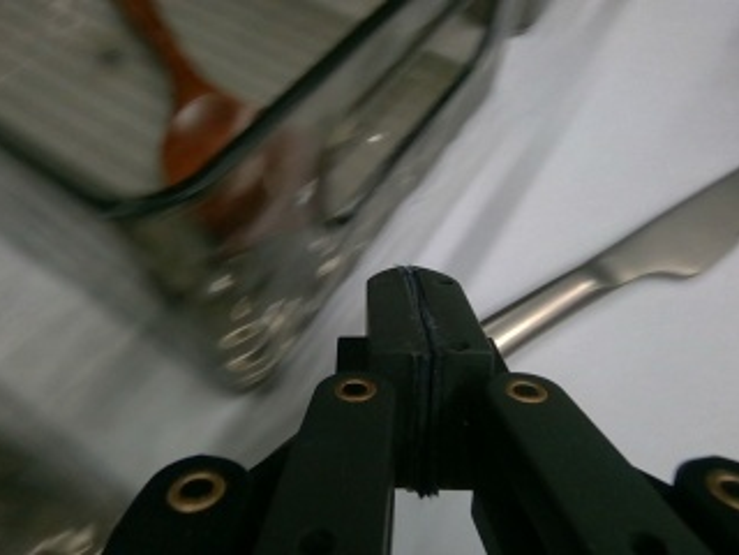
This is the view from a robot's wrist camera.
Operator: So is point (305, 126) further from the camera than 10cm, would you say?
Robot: nope
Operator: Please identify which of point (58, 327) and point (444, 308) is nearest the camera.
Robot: point (444, 308)
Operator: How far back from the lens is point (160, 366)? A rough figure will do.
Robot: ~13cm
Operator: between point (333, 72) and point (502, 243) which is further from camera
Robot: point (502, 243)
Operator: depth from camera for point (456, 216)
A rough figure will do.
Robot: ~16cm
